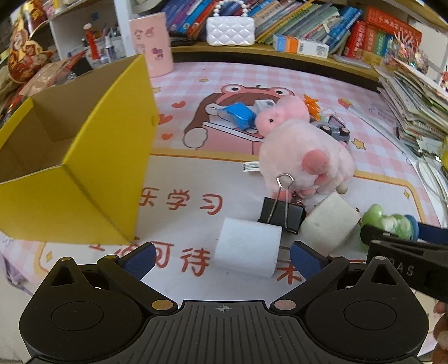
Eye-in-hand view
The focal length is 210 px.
Which of the yellow cardboard box located at (x=75, y=146) or the white block located at (x=248, y=247) is the shorter distance from the camera?
The yellow cardboard box
Could you tell me the width of the white block located at (x=248, y=247)? No need to be exact.
5 cm
Depth reading at the pink printed cylinder? No need to be exact.
34 cm
